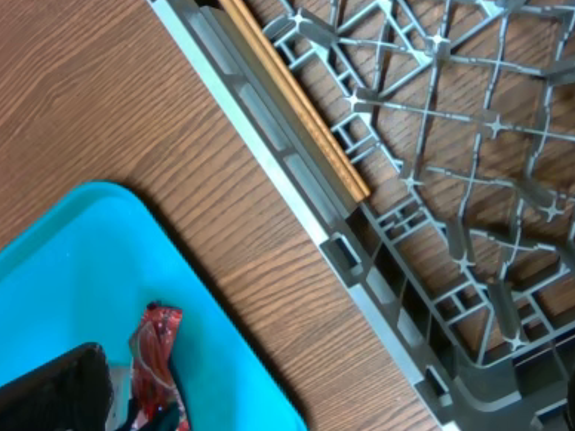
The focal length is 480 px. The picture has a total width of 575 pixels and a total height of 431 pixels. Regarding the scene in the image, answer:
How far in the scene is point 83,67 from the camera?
40.1cm

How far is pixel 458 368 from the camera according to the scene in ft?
1.09

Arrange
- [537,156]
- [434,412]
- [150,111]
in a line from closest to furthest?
[434,412], [537,156], [150,111]

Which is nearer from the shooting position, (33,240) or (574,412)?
(574,412)

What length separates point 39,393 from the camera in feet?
0.26

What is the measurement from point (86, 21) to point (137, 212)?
0.16 m

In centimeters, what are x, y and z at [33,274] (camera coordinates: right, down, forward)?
(-22.8, 5.3, 46.2)

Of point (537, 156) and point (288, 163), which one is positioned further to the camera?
point (537, 156)

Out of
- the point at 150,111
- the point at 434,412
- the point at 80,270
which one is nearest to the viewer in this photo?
the point at 434,412

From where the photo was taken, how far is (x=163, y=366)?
1.392ft

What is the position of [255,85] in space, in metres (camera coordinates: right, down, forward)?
(-0.020, -0.084, 0.308)

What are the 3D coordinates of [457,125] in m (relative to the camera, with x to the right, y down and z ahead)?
(0.119, -0.063, 0.324)

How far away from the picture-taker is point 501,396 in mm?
296

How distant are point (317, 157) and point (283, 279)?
114 mm

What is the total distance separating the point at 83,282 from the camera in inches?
17.58

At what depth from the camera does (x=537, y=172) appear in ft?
1.03

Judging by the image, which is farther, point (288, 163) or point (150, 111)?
point (150, 111)

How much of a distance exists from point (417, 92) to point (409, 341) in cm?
16.9

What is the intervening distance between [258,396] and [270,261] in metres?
0.12

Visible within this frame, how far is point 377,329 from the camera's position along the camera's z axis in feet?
0.87

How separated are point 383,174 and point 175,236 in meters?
0.18

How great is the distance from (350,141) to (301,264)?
0.10 m

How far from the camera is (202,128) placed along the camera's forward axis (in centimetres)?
38.2
